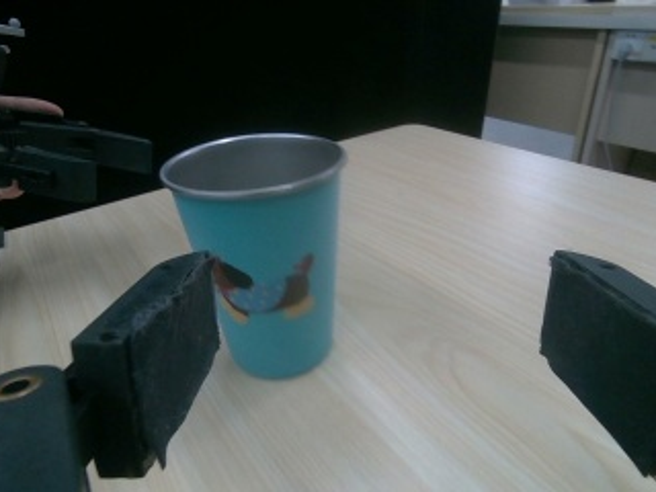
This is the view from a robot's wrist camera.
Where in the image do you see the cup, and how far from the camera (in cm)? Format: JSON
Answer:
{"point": [265, 251], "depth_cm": 19.0}
